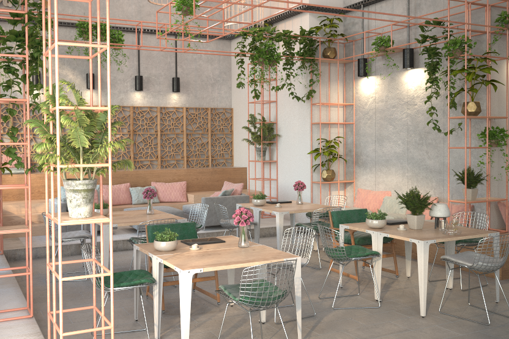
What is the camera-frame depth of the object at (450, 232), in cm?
619.8
